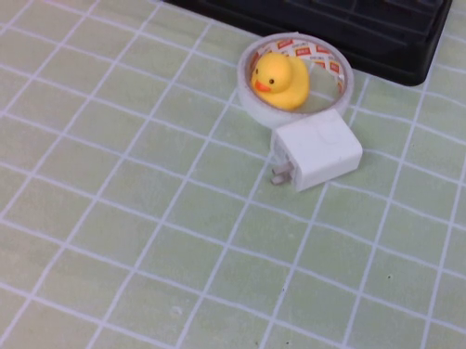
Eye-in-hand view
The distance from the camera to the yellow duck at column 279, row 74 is 42.0 centimetres.
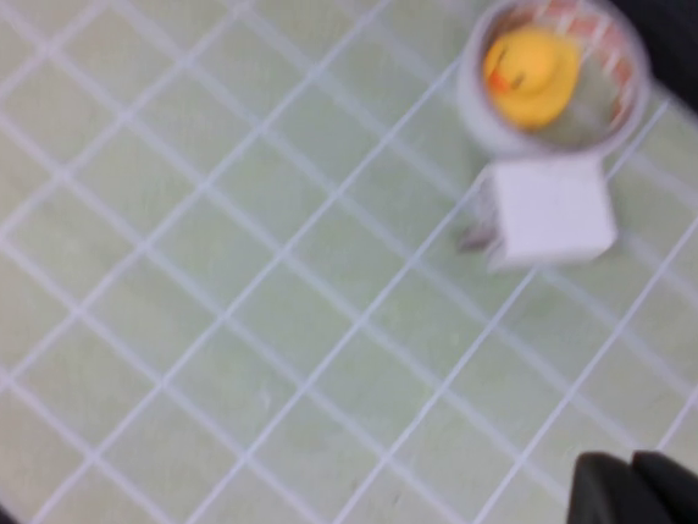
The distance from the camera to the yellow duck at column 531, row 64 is 34.1 centimetres.
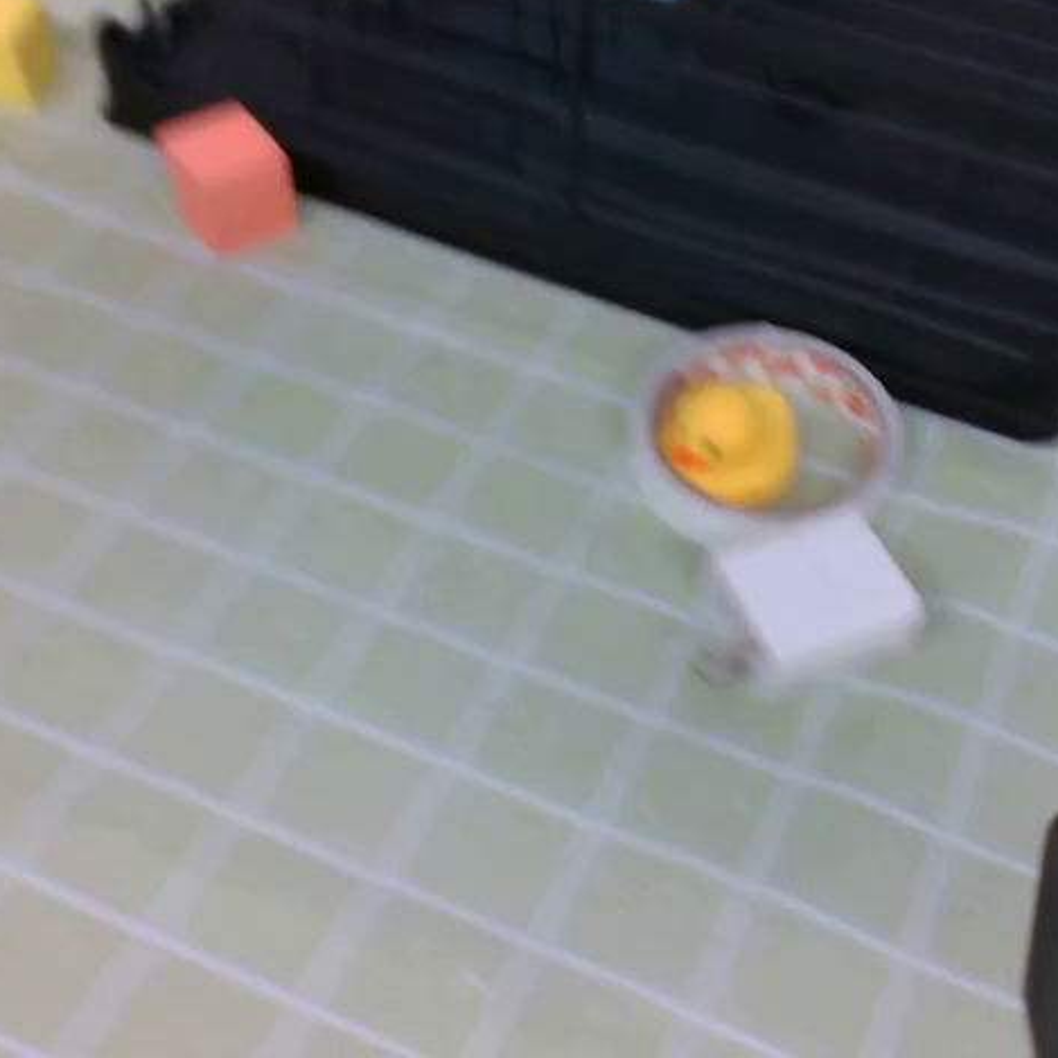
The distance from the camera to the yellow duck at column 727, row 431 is 44.5 centimetres.
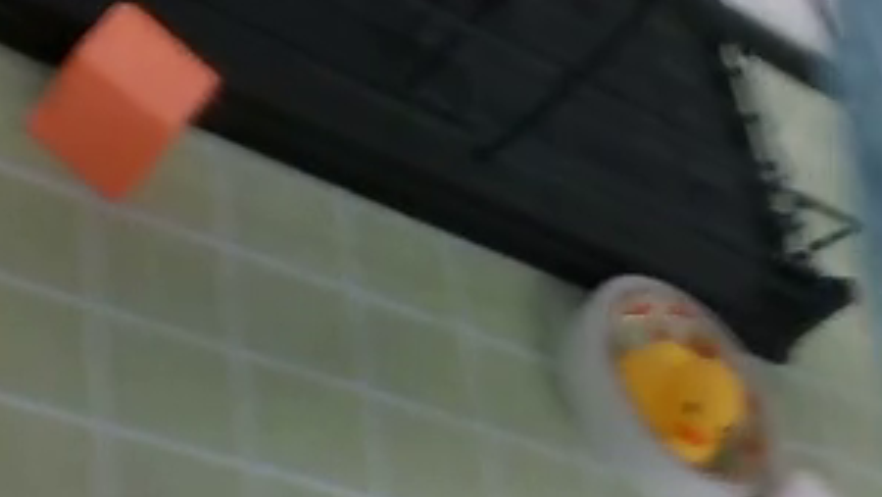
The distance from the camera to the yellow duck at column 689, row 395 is 61.4 centimetres.
